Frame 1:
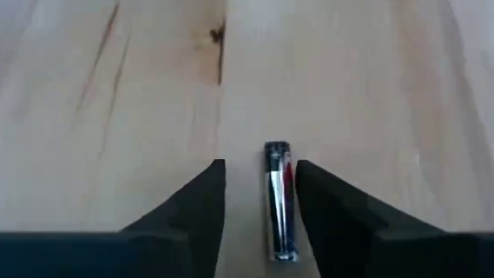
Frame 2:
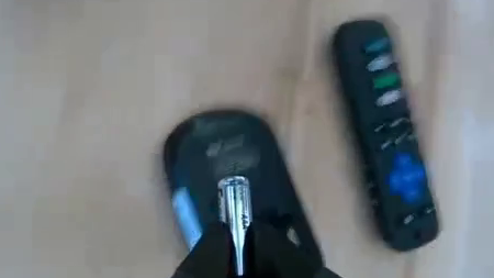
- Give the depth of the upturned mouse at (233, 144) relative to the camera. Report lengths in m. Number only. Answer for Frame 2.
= 0.176
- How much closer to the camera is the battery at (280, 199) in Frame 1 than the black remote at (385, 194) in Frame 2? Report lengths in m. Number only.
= 0.117
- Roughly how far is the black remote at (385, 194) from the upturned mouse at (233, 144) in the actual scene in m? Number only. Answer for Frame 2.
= 0.101
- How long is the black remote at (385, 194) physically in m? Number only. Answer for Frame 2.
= 0.140
